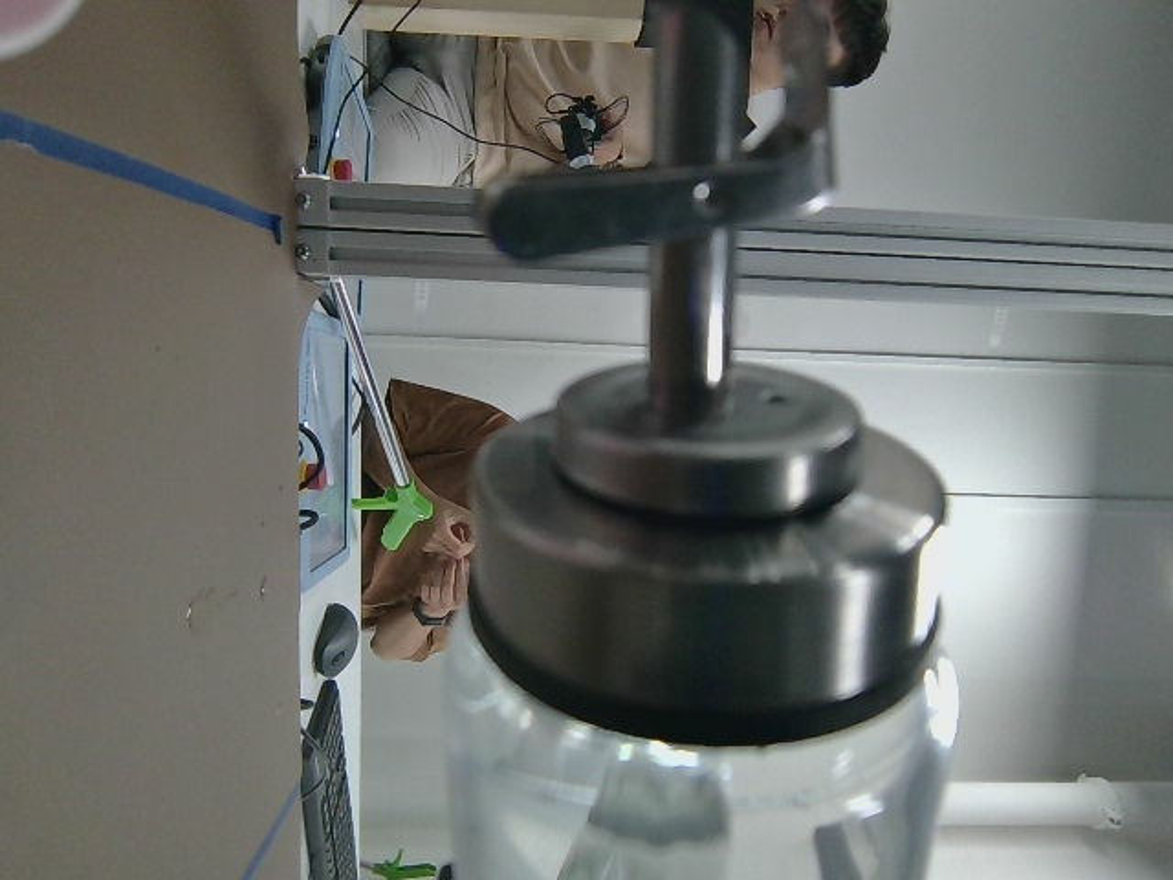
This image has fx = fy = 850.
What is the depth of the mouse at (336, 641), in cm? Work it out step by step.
True size: about 8.8 cm
Edges: (326, 677), (346, 610)
Size in pixels = sqrt((346 - 326)^2 + (677 - 610)^2) = 70 px
Depth = focal length * true size / size in pixels = 850 * 8.8 / 70 = 106.9 cm
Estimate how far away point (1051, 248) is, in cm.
58.0
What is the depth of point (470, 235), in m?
0.558
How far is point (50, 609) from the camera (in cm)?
30.0
